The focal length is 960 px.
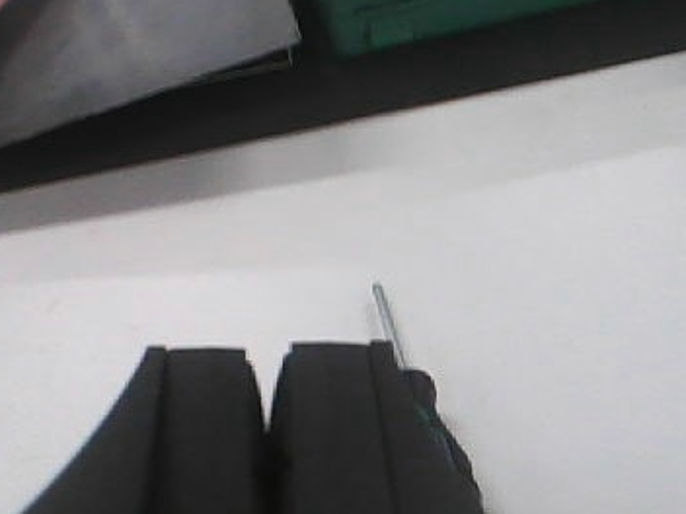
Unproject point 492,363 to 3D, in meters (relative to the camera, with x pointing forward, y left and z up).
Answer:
(0.481, -0.072, -0.051)

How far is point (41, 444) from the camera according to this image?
47.8cm

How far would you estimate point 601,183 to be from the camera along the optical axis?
616 millimetres

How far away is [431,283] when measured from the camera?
54.9cm

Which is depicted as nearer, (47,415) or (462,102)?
(47,415)

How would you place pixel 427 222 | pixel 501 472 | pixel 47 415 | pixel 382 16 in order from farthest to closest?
pixel 382 16 → pixel 427 222 → pixel 47 415 → pixel 501 472

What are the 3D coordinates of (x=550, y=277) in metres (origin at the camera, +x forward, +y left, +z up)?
(0.536, -0.112, -0.010)

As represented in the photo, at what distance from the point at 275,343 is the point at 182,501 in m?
0.432

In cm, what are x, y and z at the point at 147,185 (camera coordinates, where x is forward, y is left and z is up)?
(72.6, 14.9, 5.4)

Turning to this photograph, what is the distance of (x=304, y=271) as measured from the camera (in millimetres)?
583

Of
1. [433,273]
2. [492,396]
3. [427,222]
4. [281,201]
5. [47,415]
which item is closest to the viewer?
[492,396]

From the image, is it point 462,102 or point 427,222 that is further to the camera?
point 462,102

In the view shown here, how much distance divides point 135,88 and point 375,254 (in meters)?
0.251

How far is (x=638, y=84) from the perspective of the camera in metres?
0.736

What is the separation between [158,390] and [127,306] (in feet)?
1.586

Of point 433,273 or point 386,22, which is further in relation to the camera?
point 386,22

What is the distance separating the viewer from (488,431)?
439 mm

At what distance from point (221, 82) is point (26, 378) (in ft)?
1.123

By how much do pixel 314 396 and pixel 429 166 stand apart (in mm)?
580

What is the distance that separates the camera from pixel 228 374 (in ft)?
0.362

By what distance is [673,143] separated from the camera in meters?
0.648

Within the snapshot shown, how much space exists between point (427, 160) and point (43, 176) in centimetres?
31.4

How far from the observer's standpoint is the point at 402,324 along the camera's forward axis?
52.1 cm
